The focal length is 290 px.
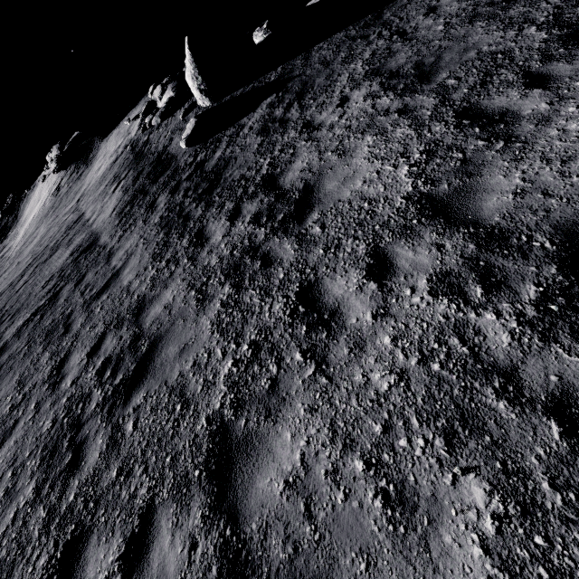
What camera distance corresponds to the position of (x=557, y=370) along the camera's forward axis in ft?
7.43

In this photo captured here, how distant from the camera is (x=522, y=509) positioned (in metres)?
1.91

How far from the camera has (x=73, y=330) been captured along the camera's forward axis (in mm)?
7066

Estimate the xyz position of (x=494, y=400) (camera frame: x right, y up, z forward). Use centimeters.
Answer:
(165, -89, 234)

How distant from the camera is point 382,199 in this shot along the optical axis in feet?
15.0

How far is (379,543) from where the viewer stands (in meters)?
2.14

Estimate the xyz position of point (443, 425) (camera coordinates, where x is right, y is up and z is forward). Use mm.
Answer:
(1277, -1127, 2396)

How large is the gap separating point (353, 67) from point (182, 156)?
6737 mm

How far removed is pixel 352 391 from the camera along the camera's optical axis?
2947 millimetres

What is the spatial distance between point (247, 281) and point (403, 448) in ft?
11.0

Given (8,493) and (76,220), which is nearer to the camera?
(8,493)

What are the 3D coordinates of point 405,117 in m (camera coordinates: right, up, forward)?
(2.25, 3.34, 5.61)

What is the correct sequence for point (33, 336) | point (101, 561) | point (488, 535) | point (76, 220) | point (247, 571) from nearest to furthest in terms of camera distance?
1. point (488, 535)
2. point (247, 571)
3. point (101, 561)
4. point (33, 336)
5. point (76, 220)

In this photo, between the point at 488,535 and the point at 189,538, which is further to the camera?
the point at 189,538

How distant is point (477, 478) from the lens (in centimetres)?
210

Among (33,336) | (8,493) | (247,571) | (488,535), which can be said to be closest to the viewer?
(488,535)

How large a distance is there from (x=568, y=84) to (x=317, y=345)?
207 inches

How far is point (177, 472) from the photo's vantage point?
3316 mm

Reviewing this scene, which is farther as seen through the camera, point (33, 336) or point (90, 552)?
point (33, 336)

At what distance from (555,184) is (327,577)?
4488 mm

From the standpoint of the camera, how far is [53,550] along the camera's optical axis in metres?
3.45

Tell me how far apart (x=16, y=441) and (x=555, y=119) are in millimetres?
10024

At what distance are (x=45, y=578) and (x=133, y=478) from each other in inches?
51.0
